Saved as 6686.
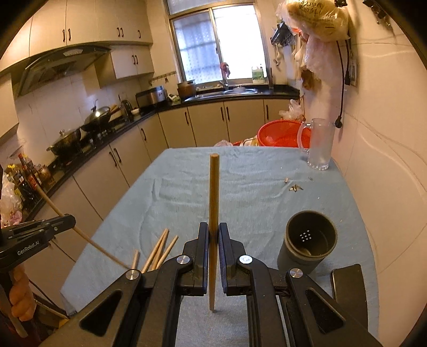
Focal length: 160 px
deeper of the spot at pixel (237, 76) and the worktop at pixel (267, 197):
spot at pixel (237, 76)
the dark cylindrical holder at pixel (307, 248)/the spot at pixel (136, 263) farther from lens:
spot at pixel (136, 263)
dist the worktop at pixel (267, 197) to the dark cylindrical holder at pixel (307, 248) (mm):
172
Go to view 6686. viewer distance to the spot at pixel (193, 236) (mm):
337
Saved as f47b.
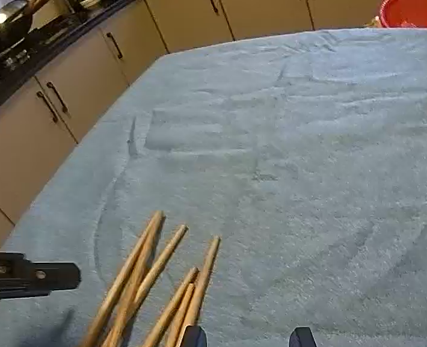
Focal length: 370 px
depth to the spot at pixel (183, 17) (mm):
1615
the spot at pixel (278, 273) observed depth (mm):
246
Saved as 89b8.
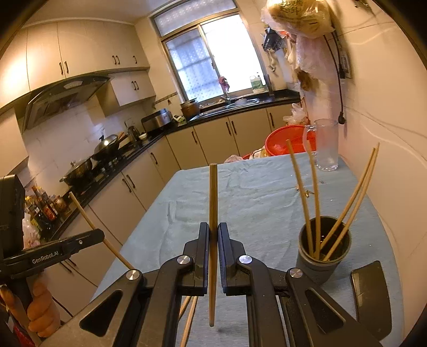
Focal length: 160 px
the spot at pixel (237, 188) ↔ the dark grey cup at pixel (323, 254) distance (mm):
332
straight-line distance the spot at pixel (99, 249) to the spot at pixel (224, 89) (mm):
1892
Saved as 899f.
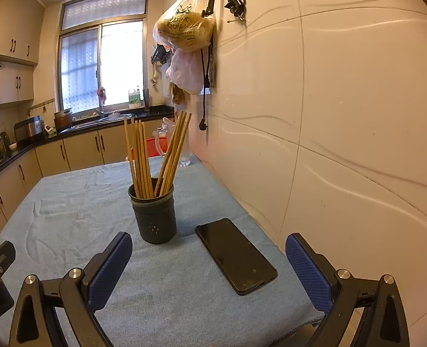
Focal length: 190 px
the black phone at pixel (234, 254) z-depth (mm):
287
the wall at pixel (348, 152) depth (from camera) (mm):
262
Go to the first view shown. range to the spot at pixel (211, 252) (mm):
114
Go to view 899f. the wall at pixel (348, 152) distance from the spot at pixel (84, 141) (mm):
1763
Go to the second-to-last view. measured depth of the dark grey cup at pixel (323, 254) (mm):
209
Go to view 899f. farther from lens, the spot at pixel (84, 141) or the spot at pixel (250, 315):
spot at pixel (84, 141)
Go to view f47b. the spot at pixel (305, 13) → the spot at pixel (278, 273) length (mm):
1426
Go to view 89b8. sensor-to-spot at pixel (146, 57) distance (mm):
1635
